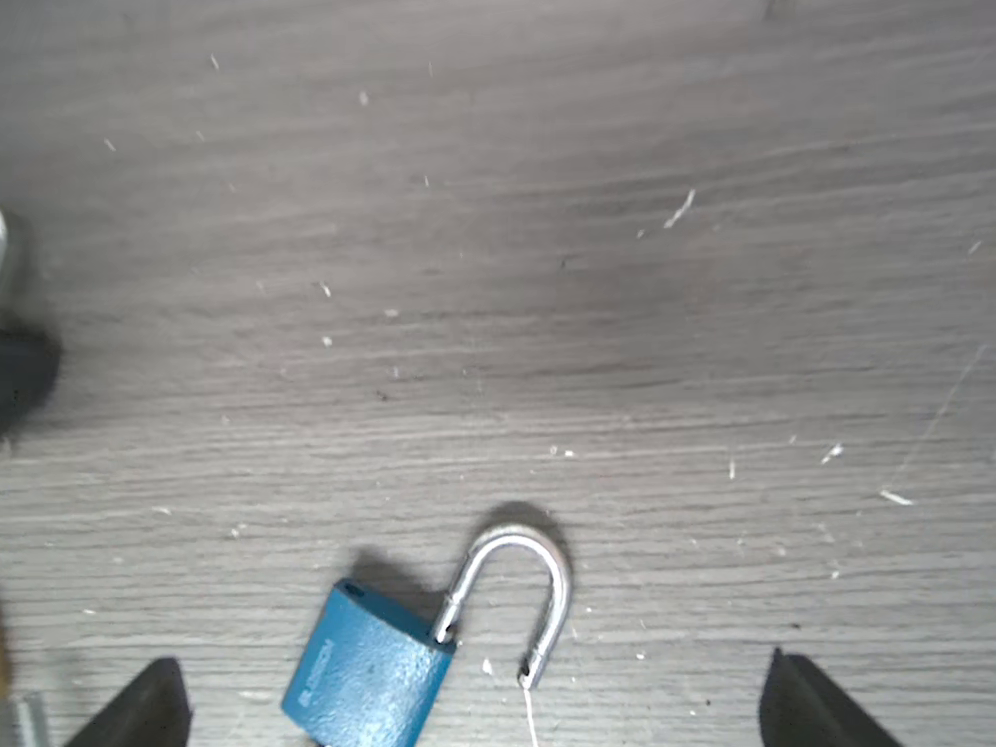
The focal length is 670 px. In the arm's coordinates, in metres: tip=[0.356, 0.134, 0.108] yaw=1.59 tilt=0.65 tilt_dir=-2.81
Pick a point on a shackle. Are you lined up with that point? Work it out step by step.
Shackle: at (507, 536)
Going straight down, the gripper lands at: (550, 558)
Error right in the image ≈ -0.011 m
Error up in the image ≈ 0.006 m
Image right, in the arm's axes = (cos(yaw), sin(yaw)) = (cos(1.59), sin(1.59)) = (-0.019, 1.000)
Image up, in the arm's axes = (-sin(yaw), cos(yaw)) = (-1.000, -0.019)
Move = error right × image right + error up × image up = -0.011 × (-0.019, 1.000) + 0.006 × (-1.000, -0.019) = (-0.006, -0.011) m
Goal = tip + move = (0.356, 0.134) + (-0.006, -0.011) = (0.350, 0.123) m
Length of the move = √((-0.006)² + (-0.011)²) = 0.013 m
Lined up (within 0.02 m)? 0.013 < 0.02, so yes
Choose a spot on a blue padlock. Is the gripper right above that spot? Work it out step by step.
Blue padlock: at (374, 665)
Going straight down, the gripper lands at: (550, 558)
Error right in the image ≈ -0.045 m
Error up in the image ≈ -0.025 m
Image right, in the arm's axes = (cos(yaw), sin(yaw)) = (cos(1.59), sin(1.59)) = (-0.019, 1.000)
Image up, in the arm's axes = (-sin(yaw), cos(yaw)) = (-1.000, -0.019)
Move = error right × image right + error up × image up = -0.045 × (-0.019, 1.000) + (-0.025) × (-1.000, -0.019) = (0.026, -0.045) m
Goal = tip + move = (0.356, 0.134) + (0.026, -0.045) = (0.382, 0.089) m
Length of the move = √(0.026² + (-0.045)²) = 0.052 m
Lined up (within 0.02 m)? 0.052 ≥ 0.02, so no
